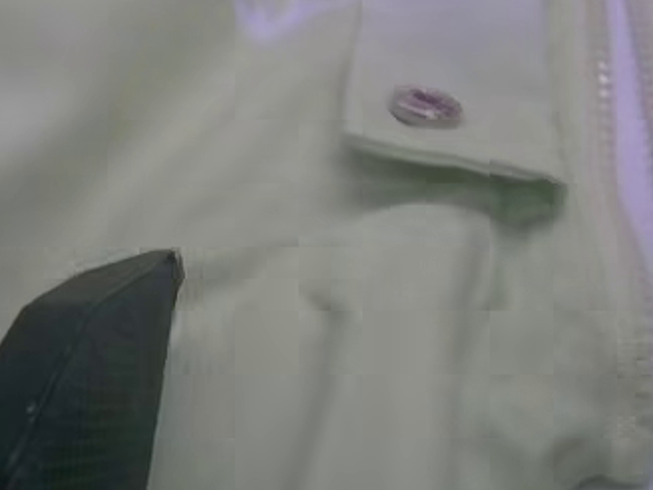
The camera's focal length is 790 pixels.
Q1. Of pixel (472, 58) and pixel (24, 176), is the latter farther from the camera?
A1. nope

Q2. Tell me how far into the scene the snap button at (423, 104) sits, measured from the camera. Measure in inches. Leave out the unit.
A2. 5.2

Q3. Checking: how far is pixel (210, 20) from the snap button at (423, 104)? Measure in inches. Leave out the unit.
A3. 1.6

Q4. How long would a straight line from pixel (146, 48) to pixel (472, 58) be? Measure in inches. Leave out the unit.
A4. 2.3

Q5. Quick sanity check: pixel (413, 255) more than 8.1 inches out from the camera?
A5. nope

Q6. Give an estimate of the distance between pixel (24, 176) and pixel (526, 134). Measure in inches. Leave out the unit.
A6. 3.0

